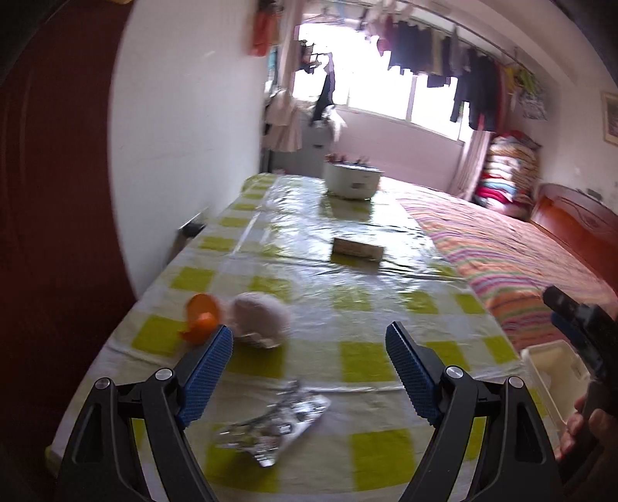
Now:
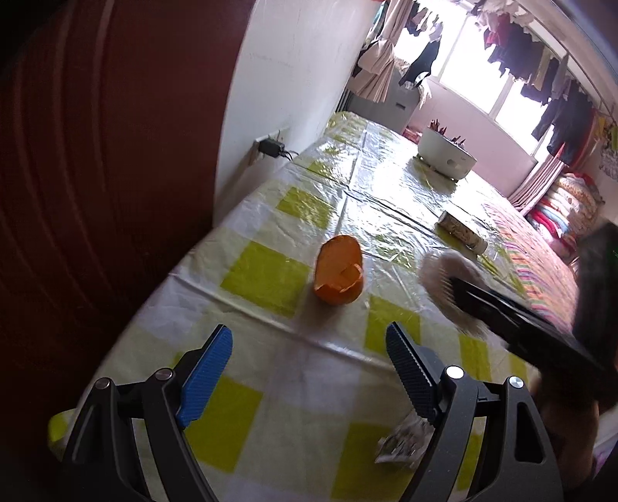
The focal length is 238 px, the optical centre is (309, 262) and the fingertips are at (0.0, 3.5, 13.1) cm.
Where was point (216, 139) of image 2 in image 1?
[116, 251]
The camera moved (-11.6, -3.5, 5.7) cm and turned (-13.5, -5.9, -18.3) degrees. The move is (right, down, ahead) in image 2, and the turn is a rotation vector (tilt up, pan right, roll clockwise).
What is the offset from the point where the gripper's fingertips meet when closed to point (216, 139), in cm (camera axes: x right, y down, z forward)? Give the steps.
In image 1: (116, 251)
Lens distortion: too large to triangulate
Depth by eye ~ 18.7 cm
Right of the camera ~ -8.6 cm
Down from the camera ~ -11.4 cm
Offset = (right, down, depth) - fingertips = (-8.6, -11.4, 18.7) - (0.0, 3.5, 13.1) = (-8.6, -14.9, 5.6) cm
Between the fingers? no
